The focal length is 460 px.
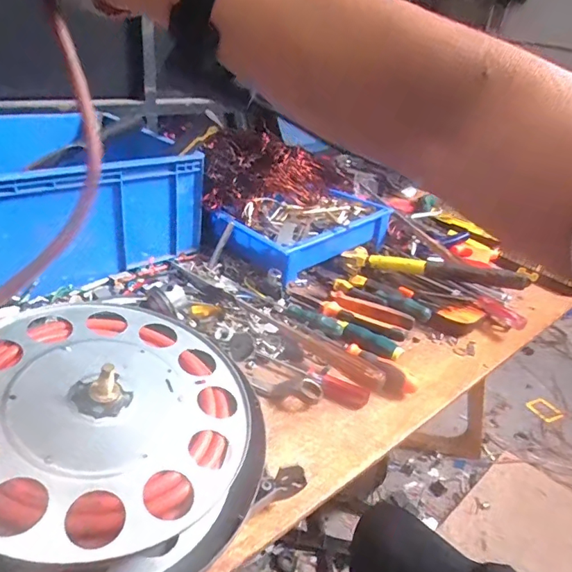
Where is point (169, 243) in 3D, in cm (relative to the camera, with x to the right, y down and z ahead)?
(-19.8, -7.2, 77.2)

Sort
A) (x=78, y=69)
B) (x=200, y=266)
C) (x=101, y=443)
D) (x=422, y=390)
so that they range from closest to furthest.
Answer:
(x=101, y=443) < (x=78, y=69) < (x=422, y=390) < (x=200, y=266)

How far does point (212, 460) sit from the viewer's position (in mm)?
391

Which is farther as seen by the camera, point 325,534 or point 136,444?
point 325,534

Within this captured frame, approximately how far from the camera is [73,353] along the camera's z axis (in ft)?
1.41

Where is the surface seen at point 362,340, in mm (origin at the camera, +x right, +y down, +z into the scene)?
(109, 78, 656)

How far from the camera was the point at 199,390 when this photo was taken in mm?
446

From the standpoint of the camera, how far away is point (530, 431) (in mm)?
1697

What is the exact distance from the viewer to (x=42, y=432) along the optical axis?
0.36 m

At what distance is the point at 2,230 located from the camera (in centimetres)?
58.0

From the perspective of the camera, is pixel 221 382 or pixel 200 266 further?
pixel 200 266

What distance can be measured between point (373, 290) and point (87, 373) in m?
0.48

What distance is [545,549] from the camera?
123.3cm

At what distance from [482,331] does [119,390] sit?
58.0cm

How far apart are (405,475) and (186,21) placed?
1.41 m

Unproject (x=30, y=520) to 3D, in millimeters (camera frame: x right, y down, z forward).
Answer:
(-176, 162, 315)

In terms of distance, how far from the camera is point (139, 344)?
463 mm

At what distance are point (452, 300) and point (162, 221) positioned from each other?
0.51 meters

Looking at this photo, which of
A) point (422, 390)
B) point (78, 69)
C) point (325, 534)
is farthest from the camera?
point (325, 534)

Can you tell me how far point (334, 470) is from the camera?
476mm

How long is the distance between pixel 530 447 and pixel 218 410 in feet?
5.15

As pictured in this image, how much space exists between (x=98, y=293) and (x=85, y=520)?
391 millimetres
